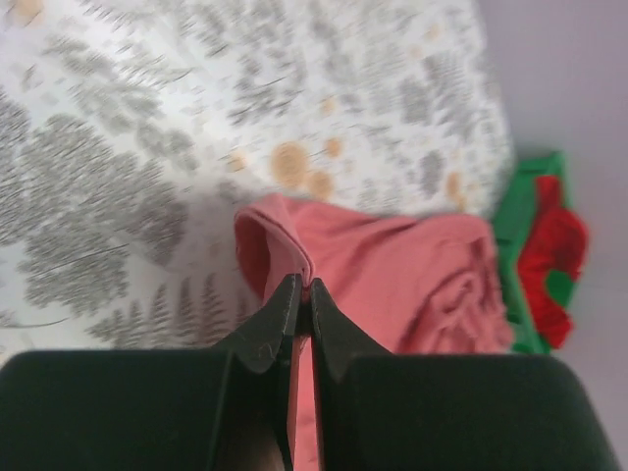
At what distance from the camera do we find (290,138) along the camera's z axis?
0.317 metres

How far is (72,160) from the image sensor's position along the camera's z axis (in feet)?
0.704

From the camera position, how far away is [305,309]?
0.106 m

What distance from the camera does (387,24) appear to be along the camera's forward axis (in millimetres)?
377

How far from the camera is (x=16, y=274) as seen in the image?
0.672 ft

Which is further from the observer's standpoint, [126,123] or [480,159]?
[480,159]

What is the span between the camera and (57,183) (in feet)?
0.693

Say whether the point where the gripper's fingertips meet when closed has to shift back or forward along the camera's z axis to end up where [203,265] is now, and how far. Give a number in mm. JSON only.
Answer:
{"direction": "forward", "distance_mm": 131}

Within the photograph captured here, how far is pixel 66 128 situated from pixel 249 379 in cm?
22.4

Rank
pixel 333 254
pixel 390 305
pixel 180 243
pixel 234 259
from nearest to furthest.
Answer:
pixel 180 243 < pixel 234 259 < pixel 333 254 < pixel 390 305

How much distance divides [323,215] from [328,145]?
63mm

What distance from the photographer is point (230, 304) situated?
30.1cm

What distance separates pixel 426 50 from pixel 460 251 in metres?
0.270

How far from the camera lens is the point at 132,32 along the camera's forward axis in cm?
22.6

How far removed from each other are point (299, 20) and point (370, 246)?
0.707 feet

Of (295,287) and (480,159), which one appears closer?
(295,287)

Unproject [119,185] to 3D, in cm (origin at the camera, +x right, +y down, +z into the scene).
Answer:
(-11.4, -3.2, 23.4)

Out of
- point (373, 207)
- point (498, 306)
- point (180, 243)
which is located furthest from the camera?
point (498, 306)

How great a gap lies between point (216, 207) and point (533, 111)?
554 mm

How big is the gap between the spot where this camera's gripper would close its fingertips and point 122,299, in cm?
15.2

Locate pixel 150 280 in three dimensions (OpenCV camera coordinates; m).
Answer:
(-0.104, 0.027, 0.255)

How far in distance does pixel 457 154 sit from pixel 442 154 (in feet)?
0.130

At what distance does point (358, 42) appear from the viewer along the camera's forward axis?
354 mm

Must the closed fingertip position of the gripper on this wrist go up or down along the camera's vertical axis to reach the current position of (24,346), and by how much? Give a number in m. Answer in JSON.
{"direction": "down", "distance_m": 0.042}

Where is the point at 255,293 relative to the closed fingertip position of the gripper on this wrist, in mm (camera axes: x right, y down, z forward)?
(-39, 26, 161)

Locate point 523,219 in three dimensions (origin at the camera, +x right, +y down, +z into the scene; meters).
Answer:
(0.329, -0.030, 0.579)

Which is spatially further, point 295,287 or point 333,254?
point 333,254
